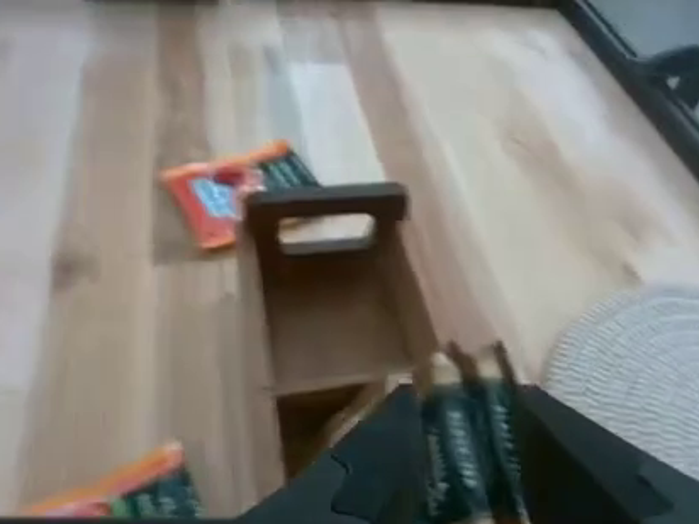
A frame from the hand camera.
> How far off is the wooden tray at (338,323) from whoever took this picture? No need to be exact. Spell it out.
Two hundred fifty-seven millimetres
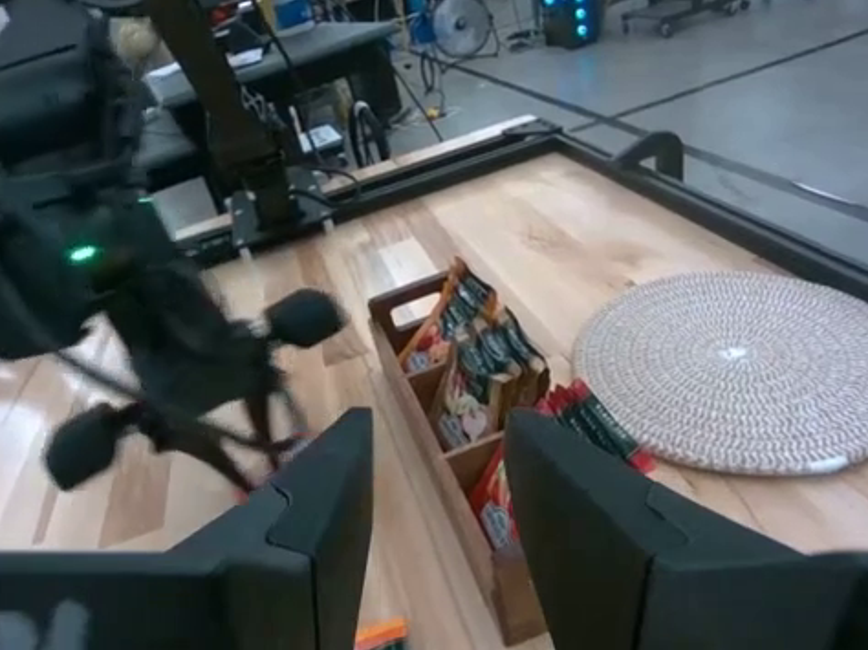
> How far off is the wooden tray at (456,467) from whoever took this picture? No need to be exact. Spell it out.
Three hundred seventeen millimetres
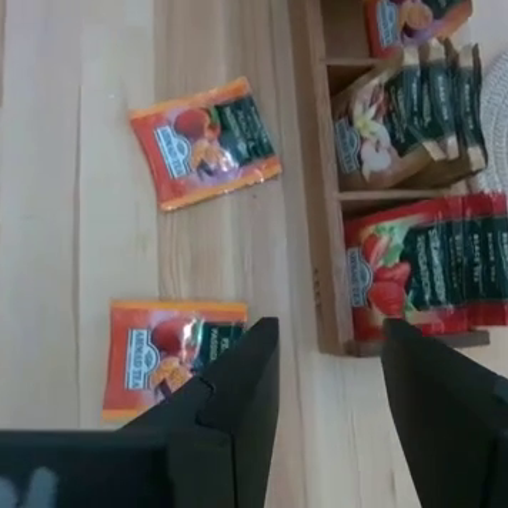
> How far off is the orange tea sachet at (201,131) from whoever took this picture? No need to be exact. Spell it out.
Two hundred seventy-nine millimetres
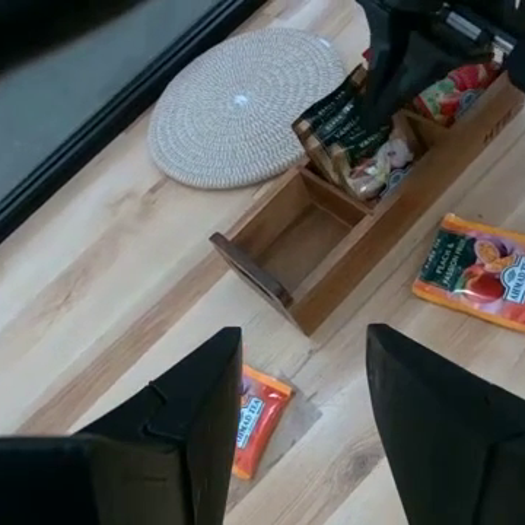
> How far off is the orange sachet at (489,267) from whoever took this picture? No need to be exact. Spell it out.
Three hundred two millimetres
